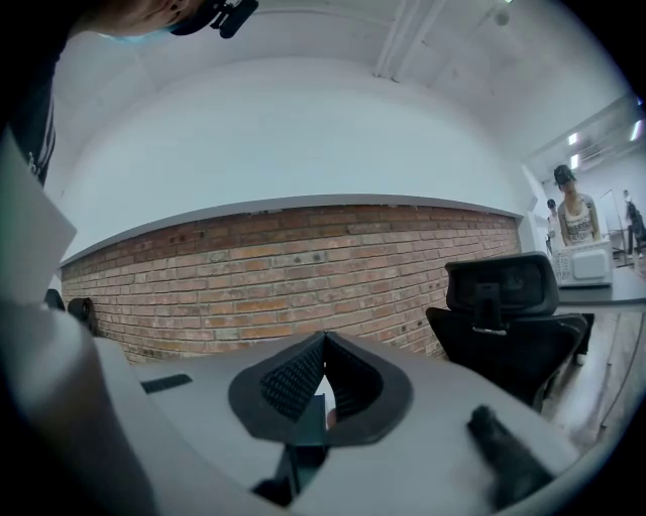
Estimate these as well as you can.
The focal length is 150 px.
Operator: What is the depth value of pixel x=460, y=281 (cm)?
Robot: around 36.1 cm
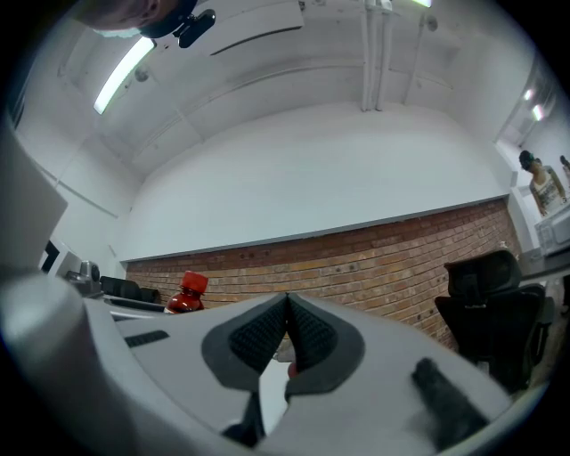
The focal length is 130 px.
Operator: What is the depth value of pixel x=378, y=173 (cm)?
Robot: around 82.2 cm
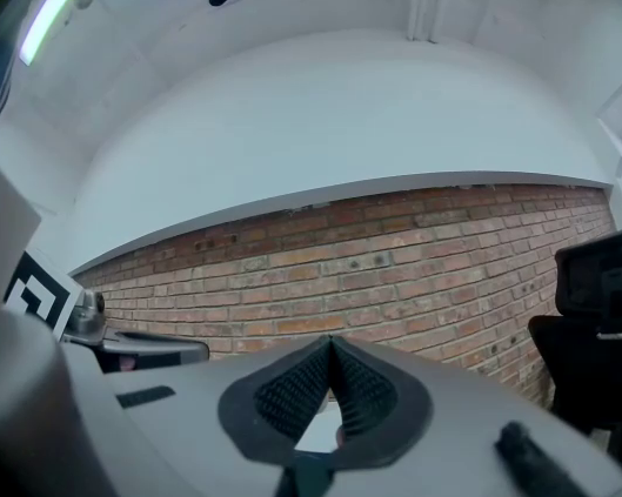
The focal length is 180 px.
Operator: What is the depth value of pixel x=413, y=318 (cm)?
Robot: around 50.2 cm
